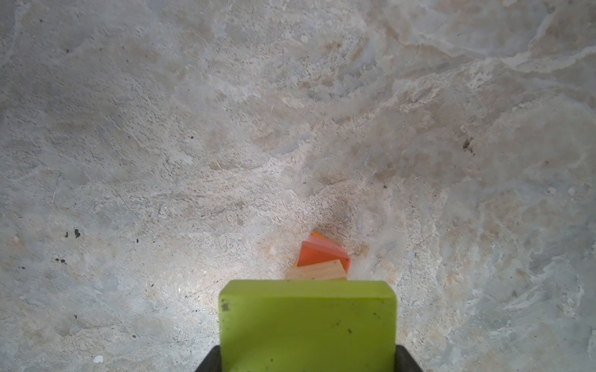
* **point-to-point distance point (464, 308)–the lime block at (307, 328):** 0.190 m
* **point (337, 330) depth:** 0.080 m
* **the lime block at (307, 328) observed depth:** 0.080 m
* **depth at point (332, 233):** 0.206 m
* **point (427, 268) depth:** 0.202 m
